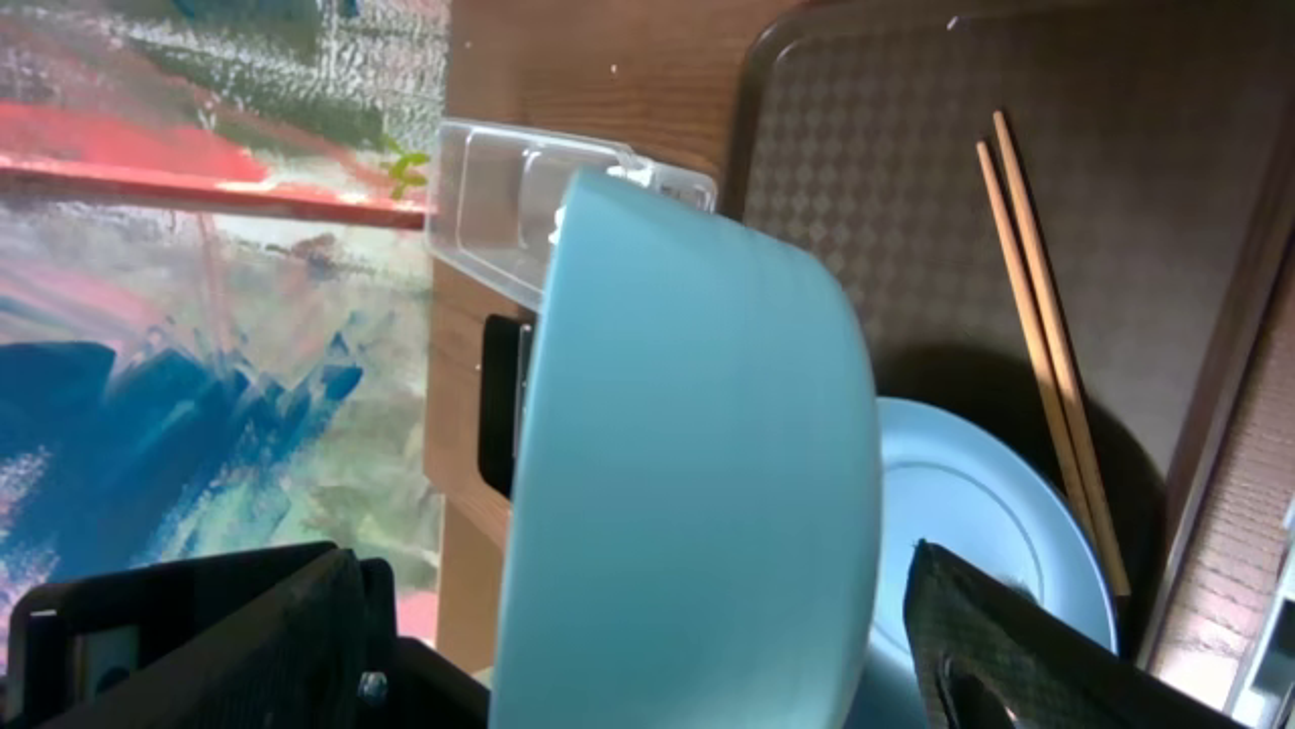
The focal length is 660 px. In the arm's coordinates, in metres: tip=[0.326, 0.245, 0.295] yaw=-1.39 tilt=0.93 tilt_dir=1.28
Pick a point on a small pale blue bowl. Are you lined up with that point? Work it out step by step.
Small pale blue bowl: pixel (654, 576)
Going straight down, the gripper lands at: (1168, 418)
Gap right in the image: about 0.014 m (measured in the arm's xy plane; from this camera angle, the point appears left of the landing spot)
Gap up in the image: about 0.010 m (measured in the arm's xy plane; from this camera angle, the point appears below the landing spot)
Image right, in the arm's axes = (cos(yaw), sin(yaw)) = (cos(-1.39), sin(-1.39)) = (0.180, -0.984)
Image up, in the arm's axes = (-sin(yaw), cos(yaw)) = (0.984, 0.180)
Move = gap right * image right + gap up * image up = 0.014 * (0.180, -0.984) + 0.010 * (0.984, 0.180) = (0.012, -0.012) m
Target = tip + move = (0.326, 0.245) + (0.012, -0.012) = (0.338, 0.233) m
Distance to move = sqrt(0.012^2 + (-0.012)^2) = 0.017 m
Lined up (within 0.02 m)? 0.017 < 0.02, so yes
